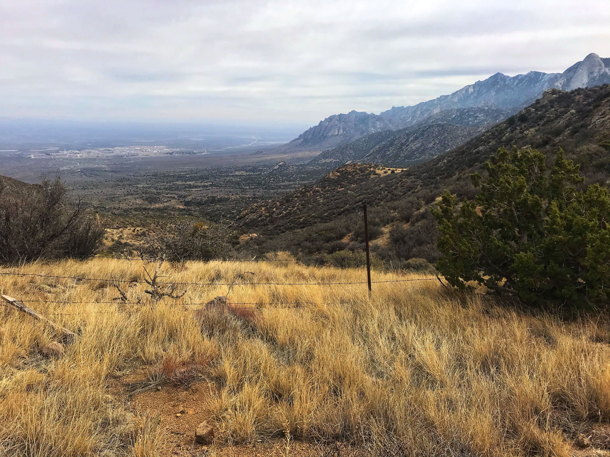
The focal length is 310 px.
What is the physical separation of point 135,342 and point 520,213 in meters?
5.92

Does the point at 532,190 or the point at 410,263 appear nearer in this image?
the point at 532,190

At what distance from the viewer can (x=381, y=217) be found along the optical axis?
21.7 meters

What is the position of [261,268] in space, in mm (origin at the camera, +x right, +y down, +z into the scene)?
(-1365, 1246, 9648)

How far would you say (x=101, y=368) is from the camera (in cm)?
308

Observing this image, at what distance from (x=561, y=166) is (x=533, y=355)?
345cm

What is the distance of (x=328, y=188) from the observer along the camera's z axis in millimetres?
46594

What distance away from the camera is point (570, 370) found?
2.86 m

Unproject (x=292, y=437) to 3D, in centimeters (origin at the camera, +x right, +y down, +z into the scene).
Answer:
(-10, 166, 245)

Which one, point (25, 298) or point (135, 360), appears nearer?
point (135, 360)

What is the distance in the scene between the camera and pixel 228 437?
241cm

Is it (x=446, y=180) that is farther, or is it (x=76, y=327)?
(x=446, y=180)

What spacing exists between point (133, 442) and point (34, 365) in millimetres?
1759

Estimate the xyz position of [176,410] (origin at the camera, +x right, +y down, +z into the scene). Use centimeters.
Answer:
(-114, 162, 274)

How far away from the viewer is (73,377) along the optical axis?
2.87 metres

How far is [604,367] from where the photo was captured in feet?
9.27

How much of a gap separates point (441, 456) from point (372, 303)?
3067mm

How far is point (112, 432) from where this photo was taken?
7.85ft

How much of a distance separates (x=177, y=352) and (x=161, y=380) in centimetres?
40

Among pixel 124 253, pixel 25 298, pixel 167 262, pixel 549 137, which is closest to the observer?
pixel 25 298

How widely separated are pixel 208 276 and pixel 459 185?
19.9 meters

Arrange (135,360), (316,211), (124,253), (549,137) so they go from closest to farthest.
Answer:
(135,360), (124,253), (549,137), (316,211)

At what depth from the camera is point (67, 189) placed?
10086 mm
